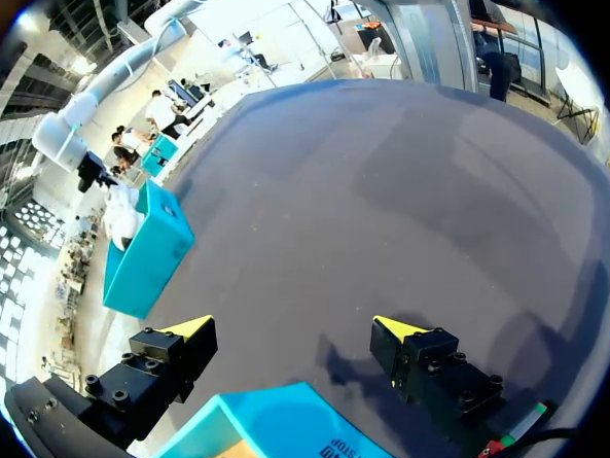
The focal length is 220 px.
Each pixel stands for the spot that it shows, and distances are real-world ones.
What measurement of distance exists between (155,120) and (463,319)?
431.2 cm

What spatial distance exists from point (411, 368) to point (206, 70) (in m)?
6.082

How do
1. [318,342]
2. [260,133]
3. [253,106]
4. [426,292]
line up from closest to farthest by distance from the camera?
1. [426,292]
2. [318,342]
3. [260,133]
4. [253,106]

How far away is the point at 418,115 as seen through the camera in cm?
35.2

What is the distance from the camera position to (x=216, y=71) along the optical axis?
3.954m

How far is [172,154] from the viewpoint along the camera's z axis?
129.9cm

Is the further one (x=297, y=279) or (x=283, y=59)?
(x=283, y=59)

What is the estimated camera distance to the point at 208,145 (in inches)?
32.17

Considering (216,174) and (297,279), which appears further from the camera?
(216,174)

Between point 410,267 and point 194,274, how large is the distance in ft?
1.355

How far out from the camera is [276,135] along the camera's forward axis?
0.551 meters

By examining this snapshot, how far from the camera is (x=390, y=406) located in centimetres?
16.4

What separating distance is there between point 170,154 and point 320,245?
1495 mm

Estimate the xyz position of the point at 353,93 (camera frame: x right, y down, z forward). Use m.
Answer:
(0.133, -0.365, 0.493)

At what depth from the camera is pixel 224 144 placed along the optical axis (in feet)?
2.341

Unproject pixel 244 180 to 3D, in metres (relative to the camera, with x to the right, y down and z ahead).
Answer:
(-0.146, -0.119, 0.507)

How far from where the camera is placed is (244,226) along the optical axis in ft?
1.369

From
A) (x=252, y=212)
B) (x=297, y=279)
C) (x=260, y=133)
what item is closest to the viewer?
(x=297, y=279)

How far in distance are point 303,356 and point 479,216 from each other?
0.293m

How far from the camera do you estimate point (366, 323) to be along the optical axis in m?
0.230

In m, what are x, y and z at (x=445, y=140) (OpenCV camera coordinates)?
(0.245, -0.155, 0.297)

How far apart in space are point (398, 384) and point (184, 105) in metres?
5.589

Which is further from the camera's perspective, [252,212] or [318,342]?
[252,212]
